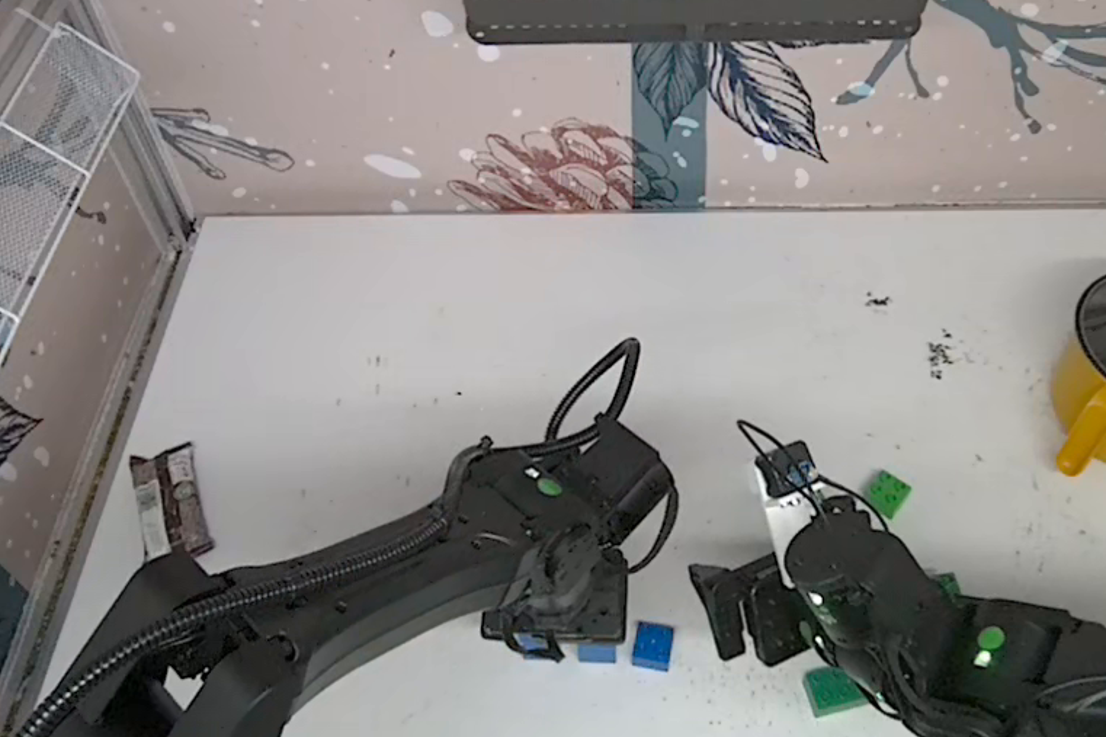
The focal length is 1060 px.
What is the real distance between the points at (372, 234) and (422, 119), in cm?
15.1
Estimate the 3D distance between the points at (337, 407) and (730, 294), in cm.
43.2
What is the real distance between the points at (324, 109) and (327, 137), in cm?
3.7
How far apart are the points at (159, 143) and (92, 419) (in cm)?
31.4
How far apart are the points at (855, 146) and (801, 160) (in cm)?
6.3
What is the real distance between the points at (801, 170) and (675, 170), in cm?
14.7
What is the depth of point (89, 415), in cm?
111.9
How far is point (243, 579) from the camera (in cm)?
49.0
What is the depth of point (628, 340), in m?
0.793
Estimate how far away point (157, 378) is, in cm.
108.6
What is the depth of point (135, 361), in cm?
117.1
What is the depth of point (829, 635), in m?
0.636
